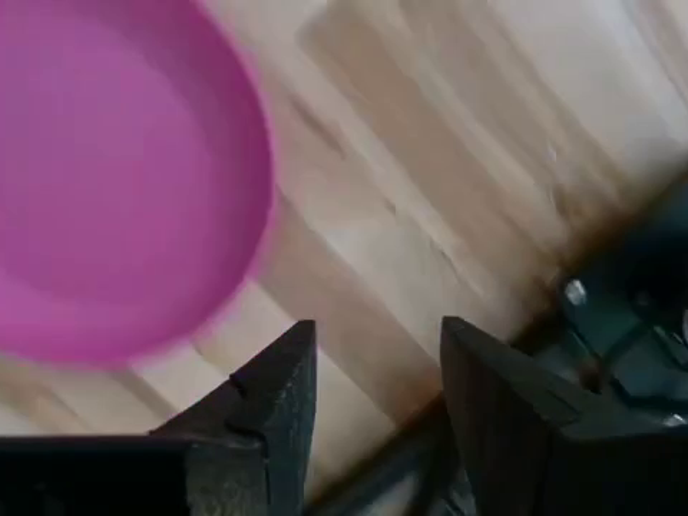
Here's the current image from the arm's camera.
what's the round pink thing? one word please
plate
Say the depth of the spot at (463,347). A rough figure will do. Reply in plain English.
Around 9 cm.
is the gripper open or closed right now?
the gripper is open, with a gap between its fingers.
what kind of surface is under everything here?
a light wooden tabletop
Estimate how far from the lens the plate at (56,172) is. A rough figure will do. Reply in plain English.
23 cm, roughly.
